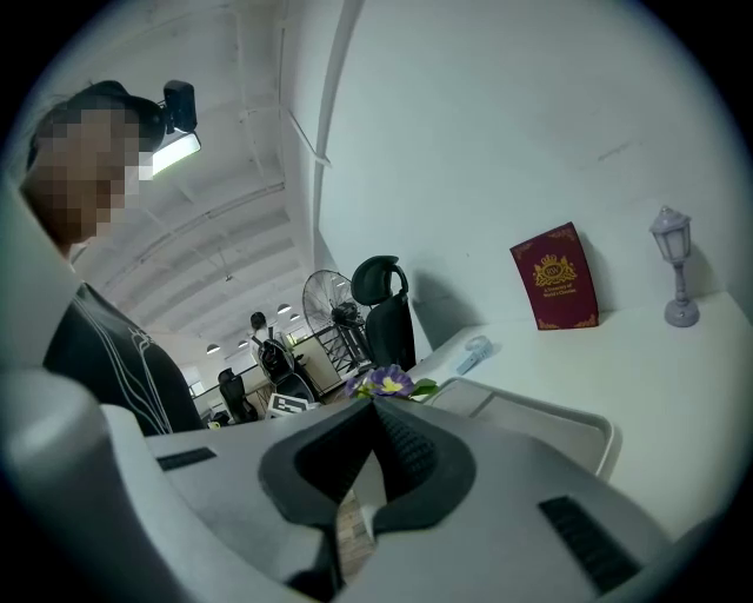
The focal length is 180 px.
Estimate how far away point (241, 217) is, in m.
2.46
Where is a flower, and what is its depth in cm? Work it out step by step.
Position in the image: (391, 382)
Edge pixels: (370, 378), (411, 381)
Size in the image = √((411 − 370)² + (381 − 378)²) = 41 px
Physical size ≈ 5.9 cm
Distance from the camera = focal length × physical size / size in the image = 180 × 5.9 / 41 = 25.9 cm
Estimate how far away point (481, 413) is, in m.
0.23
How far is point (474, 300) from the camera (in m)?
0.58
